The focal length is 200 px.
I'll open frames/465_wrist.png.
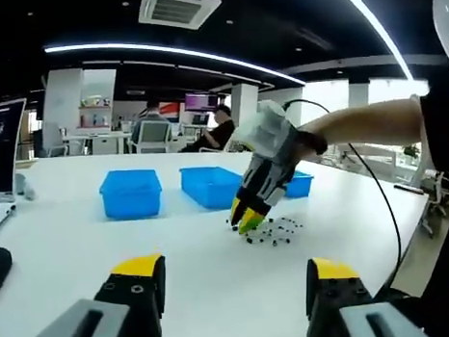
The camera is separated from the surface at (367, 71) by 3.28 m.
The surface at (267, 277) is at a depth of 0.22 m.
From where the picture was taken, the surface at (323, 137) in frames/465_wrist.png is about 0.29 m away.
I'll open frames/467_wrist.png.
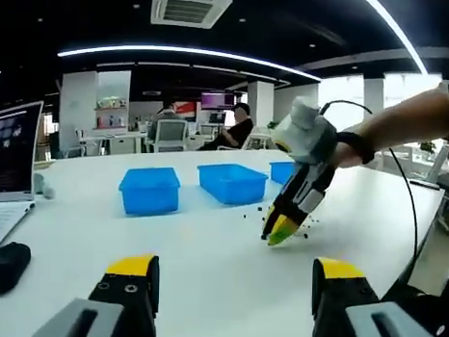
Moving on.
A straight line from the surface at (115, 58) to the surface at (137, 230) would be 4.93 m long.
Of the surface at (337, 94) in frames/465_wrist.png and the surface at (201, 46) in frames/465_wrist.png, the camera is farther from the surface at (337, 94) in frames/465_wrist.png.
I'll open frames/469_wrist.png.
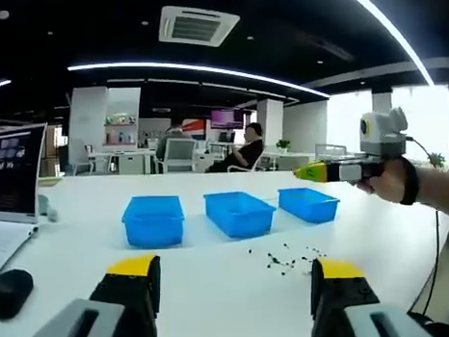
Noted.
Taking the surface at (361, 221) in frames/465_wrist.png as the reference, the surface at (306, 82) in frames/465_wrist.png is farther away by 4.17 m.
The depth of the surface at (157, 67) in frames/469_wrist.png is 3.62 m.
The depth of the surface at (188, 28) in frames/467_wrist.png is 2.66 m.
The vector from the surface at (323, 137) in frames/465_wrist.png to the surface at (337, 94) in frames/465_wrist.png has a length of 4.85 m.
